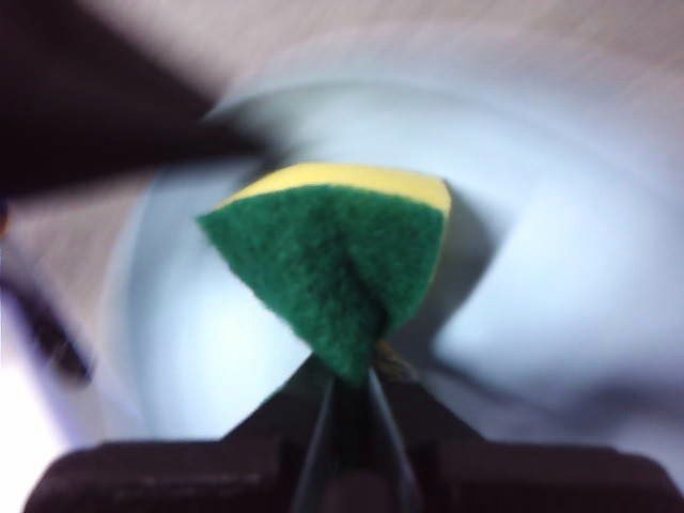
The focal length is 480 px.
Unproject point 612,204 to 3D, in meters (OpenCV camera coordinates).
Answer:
(0.107, -0.021, 0.197)

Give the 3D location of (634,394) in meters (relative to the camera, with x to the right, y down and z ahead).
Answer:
(0.113, 0.056, 0.193)

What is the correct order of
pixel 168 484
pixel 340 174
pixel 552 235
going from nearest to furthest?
1. pixel 168 484
2. pixel 340 174
3. pixel 552 235

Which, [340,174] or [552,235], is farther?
[552,235]

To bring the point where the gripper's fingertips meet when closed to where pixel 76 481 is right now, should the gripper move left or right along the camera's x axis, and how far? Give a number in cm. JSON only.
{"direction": "left", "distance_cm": 3.0}

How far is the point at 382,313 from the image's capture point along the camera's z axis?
11.5cm

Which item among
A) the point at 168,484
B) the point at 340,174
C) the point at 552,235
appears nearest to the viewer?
the point at 168,484

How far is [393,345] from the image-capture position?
218 mm

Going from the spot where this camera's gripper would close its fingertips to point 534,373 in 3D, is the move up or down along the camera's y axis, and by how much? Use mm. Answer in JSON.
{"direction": "down", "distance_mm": 24}

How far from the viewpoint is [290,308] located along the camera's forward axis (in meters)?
0.108

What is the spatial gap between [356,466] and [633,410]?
0.447ft

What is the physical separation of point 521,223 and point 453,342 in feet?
0.194

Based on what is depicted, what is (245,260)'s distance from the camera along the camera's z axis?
111mm

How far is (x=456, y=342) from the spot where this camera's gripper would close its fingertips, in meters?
0.092

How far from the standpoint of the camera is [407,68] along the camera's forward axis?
0.205 metres

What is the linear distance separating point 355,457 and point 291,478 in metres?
0.054

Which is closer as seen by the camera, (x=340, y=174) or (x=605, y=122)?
(x=340, y=174)

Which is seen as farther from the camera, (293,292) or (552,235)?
(552,235)

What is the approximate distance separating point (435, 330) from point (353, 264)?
0.368ft

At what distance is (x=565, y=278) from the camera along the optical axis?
0.202 metres

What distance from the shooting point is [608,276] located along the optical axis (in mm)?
197

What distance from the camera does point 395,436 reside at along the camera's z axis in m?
0.082

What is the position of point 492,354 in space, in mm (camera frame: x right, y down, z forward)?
(61, 43, 207)

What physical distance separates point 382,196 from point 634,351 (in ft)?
0.474

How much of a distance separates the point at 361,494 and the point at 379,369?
5.0cm

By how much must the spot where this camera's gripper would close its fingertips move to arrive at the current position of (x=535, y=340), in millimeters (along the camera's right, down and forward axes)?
(78, 10, 69)

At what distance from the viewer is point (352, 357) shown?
0.358ft
